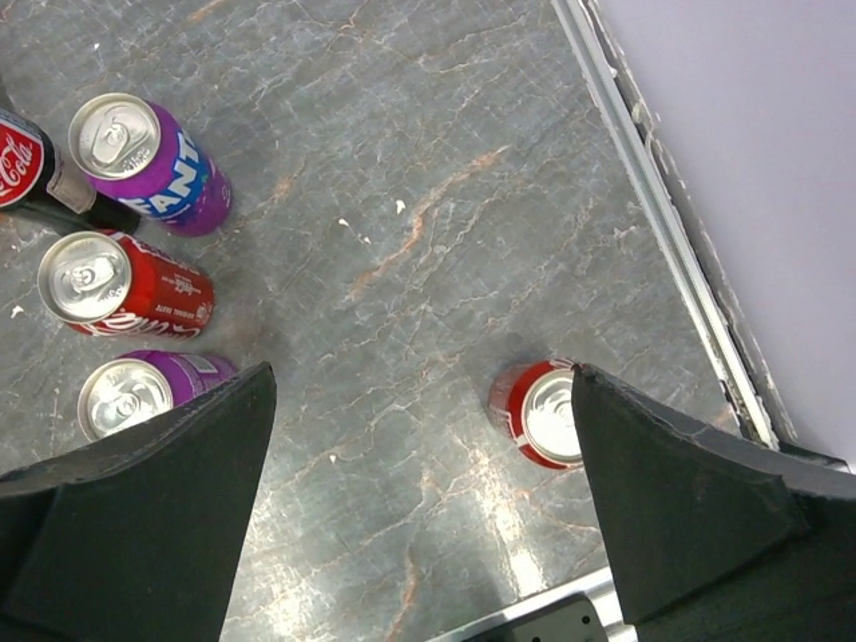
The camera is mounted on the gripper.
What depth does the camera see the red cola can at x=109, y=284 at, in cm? 29.8 cm
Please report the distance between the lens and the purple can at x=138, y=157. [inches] 12.0 in
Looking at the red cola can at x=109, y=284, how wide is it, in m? 0.058 m
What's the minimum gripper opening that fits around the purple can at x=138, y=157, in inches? 2.3 in
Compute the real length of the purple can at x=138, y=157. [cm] 11.6 cm
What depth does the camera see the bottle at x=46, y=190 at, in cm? 31.7 cm
